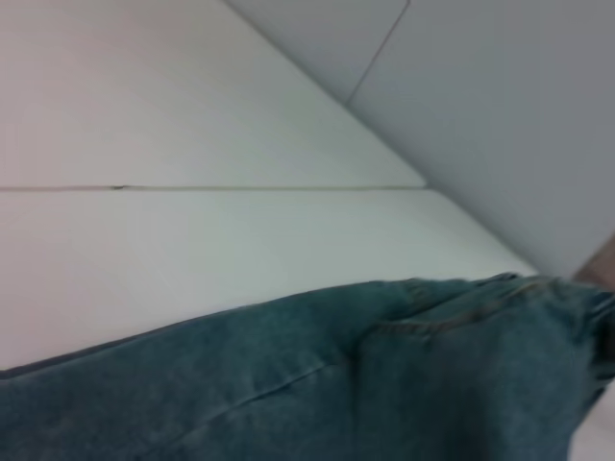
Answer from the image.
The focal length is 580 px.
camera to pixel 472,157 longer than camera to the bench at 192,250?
yes
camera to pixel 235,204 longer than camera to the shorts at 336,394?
yes
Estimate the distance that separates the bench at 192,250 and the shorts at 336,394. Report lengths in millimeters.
The distance is about 132 millimeters.
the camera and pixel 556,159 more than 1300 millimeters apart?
no
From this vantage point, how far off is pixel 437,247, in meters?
The camera is 0.615 meters from pixel 437,247.
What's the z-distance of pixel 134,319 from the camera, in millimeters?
Its depth is about 305 millimeters.
